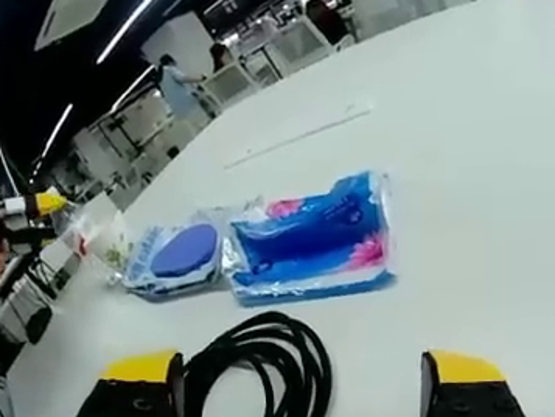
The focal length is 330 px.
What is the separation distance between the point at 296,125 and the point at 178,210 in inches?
9.75

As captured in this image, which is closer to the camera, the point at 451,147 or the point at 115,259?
the point at 451,147

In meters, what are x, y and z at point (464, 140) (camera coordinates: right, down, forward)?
(0.156, -0.057, 0.239)

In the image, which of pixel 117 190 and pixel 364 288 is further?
pixel 117 190

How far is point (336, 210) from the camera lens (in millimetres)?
221

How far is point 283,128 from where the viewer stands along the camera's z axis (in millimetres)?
562

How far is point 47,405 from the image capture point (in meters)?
0.29

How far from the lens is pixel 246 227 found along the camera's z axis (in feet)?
0.88

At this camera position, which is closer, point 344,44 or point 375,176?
point 375,176

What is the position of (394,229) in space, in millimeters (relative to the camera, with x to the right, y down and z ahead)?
(79, 14, 213)

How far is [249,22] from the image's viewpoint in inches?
134.73

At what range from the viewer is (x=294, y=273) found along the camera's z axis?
9.23 inches

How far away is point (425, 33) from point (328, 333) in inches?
26.58

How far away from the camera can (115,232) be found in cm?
40.7

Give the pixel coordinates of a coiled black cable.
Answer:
[254, 405]

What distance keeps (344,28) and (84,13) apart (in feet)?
9.39

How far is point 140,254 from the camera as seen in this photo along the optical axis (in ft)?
1.37

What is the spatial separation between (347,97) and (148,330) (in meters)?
0.44
